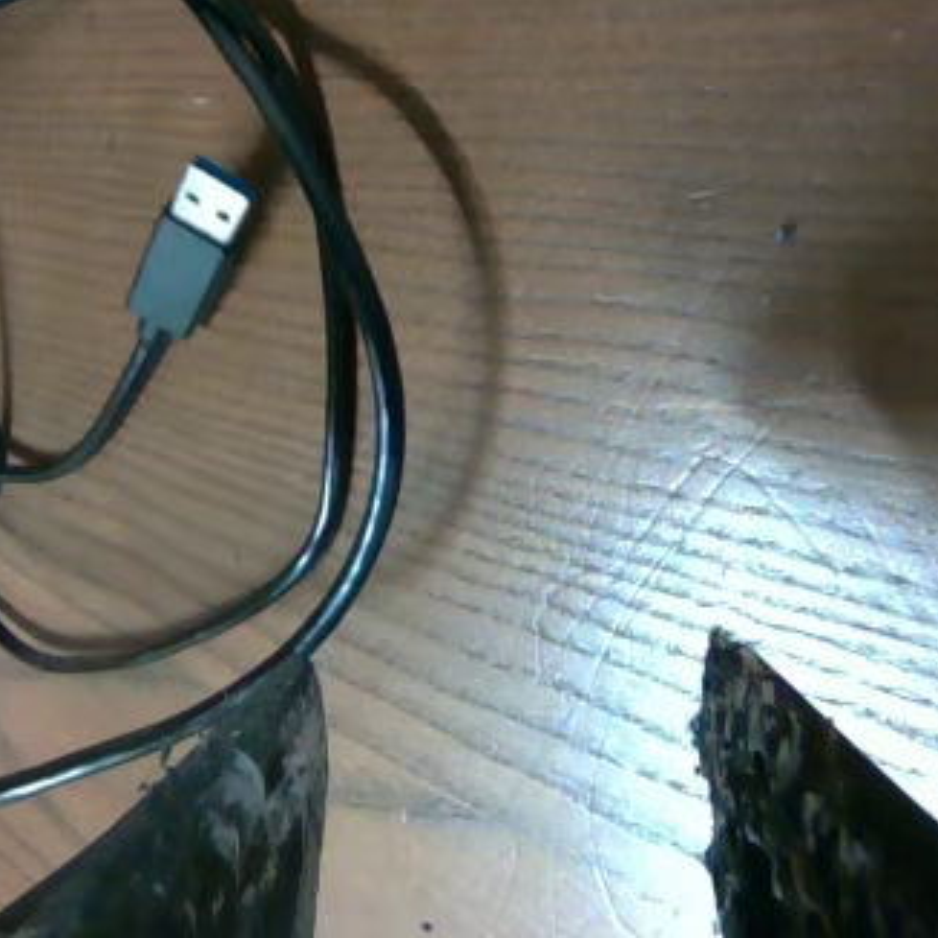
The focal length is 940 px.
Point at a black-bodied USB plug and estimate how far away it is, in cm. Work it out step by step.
Location: (188, 266)
Edges: (153, 235), (230, 265)
Size in pixels = √((230 − 153)² + (265 − 235)²) = 83 px
True size ≈ 1.5 cm
Depth = focal length × true size ÷ size in pixels = 940 × 1.5 ÷ 83 = 17.0 cm
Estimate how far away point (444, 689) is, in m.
0.173
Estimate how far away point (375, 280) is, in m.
0.161
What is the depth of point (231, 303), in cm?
18.6
